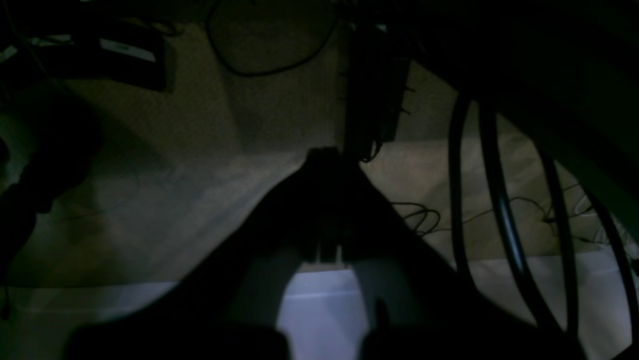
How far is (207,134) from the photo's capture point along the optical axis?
287 millimetres
